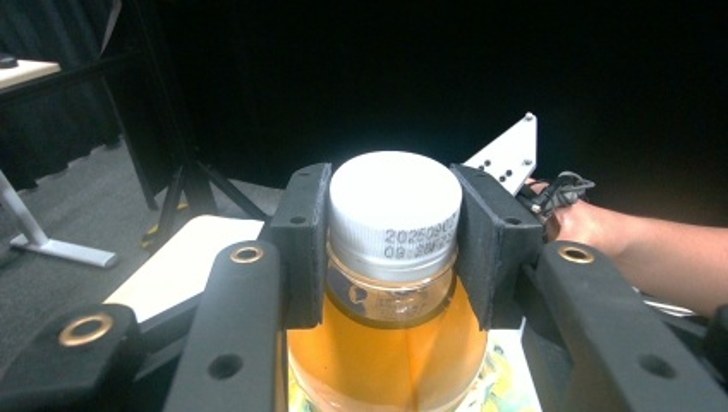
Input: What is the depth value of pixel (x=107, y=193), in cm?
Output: 188.8 cm.
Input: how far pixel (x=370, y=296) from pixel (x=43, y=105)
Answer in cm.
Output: 248.9 cm.
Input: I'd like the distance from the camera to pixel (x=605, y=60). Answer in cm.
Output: 93.2 cm.
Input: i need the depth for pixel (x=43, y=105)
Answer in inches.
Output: 74.3 in.
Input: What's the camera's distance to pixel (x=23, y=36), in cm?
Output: 182.4 cm.
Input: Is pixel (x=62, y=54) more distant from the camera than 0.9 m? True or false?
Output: True.
